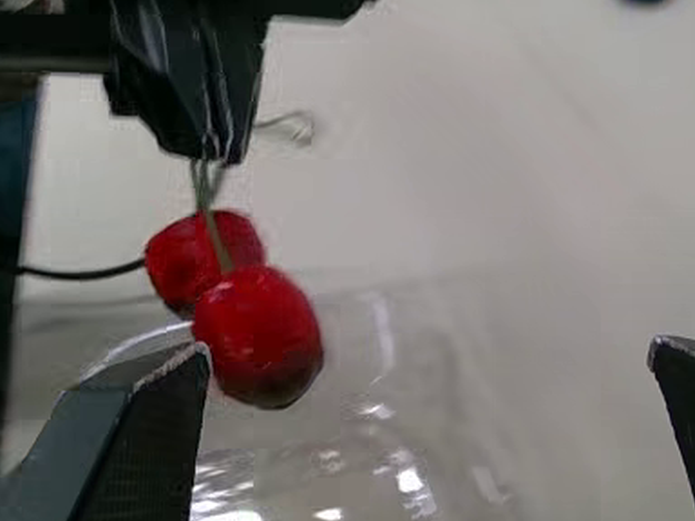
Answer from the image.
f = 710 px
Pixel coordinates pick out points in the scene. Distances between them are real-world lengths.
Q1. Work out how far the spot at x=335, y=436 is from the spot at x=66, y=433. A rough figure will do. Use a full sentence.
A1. Taking depth into account, the spot at x=335, y=436 and the spot at x=66, y=433 are 27 cm apart.

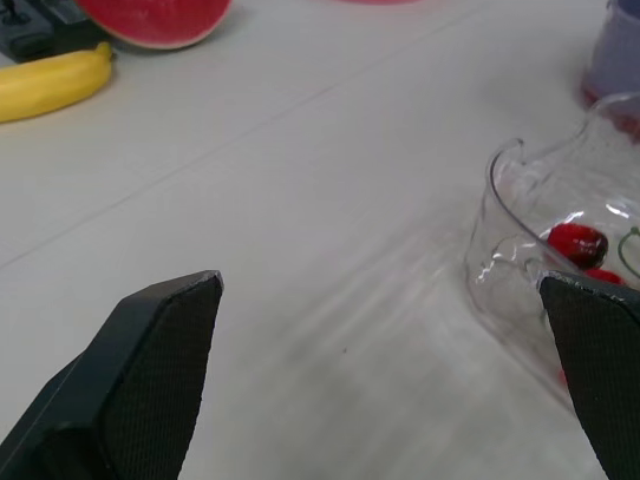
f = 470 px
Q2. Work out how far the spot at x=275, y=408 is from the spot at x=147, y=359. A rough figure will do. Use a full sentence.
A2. Taking depth into account, the spot at x=275, y=408 and the spot at x=147, y=359 are 14 cm apart.

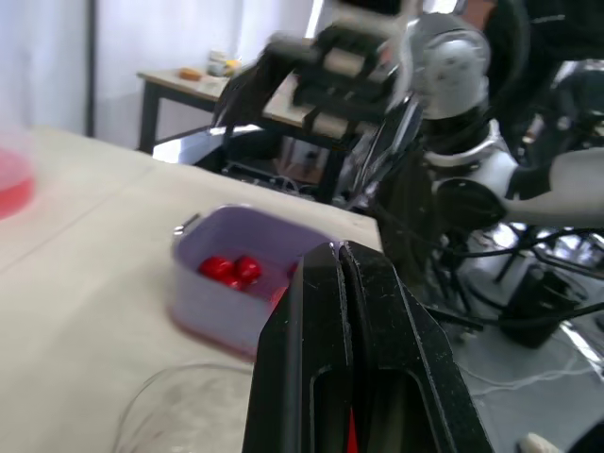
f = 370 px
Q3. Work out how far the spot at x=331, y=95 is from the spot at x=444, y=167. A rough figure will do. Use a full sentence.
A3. Taking depth into account, the spot at x=331, y=95 and the spot at x=444, y=167 are 17 cm apart.

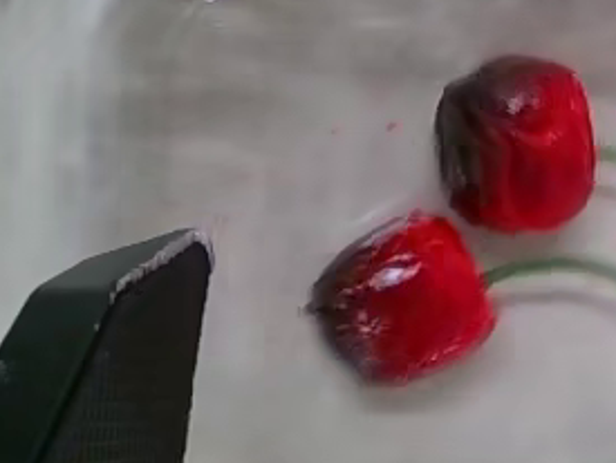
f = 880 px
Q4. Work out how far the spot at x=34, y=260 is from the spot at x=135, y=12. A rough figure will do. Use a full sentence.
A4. Taking depth into account, the spot at x=34, y=260 and the spot at x=135, y=12 are 5 cm apart.

